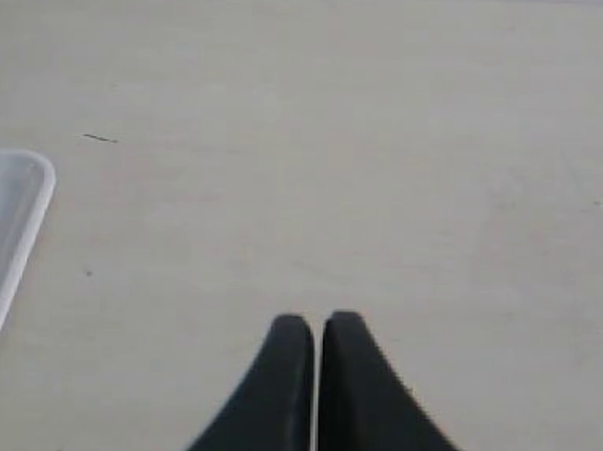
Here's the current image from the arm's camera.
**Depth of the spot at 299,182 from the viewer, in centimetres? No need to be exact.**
The depth is 44 centimetres.

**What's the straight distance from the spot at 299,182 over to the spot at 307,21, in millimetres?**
It's about 212 millimetres.

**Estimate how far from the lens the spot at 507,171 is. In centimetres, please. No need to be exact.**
Close to 46 centimetres.

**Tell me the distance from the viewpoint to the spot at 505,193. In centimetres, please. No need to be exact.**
The camera is 44 centimetres from the spot at 505,193.

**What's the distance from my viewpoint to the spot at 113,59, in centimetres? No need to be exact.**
Looks like 54 centimetres.

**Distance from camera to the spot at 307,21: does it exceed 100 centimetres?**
Nope

